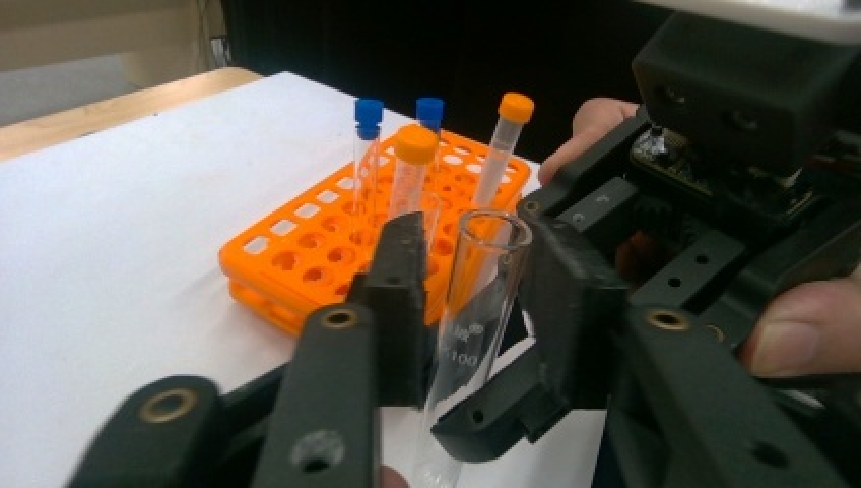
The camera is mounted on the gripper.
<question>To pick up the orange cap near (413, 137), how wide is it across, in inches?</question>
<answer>0.8 inches</answer>
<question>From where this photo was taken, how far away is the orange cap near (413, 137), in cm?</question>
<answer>21.8 centimeters</answer>
